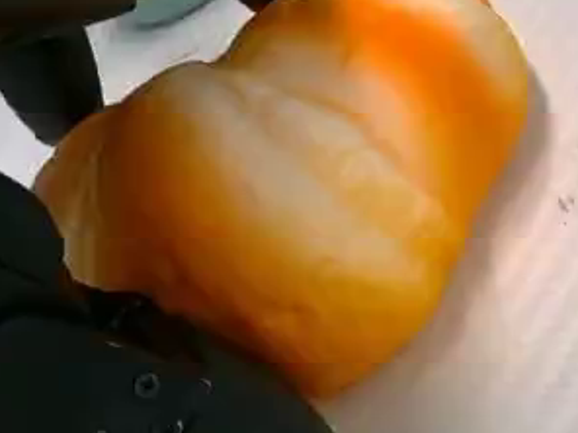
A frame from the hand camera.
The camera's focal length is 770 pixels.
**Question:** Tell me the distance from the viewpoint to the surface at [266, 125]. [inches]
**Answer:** Approximately 4.6 inches.

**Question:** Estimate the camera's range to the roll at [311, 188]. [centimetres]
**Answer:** It's 11.5 centimetres away.

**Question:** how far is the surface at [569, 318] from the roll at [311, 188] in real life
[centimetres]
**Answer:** About 4.3 centimetres apart.

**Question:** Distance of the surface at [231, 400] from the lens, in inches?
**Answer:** Close to 4.0 inches.

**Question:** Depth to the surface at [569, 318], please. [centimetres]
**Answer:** 12.1 centimetres, roughly.

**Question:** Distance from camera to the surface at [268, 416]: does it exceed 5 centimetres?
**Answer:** Yes

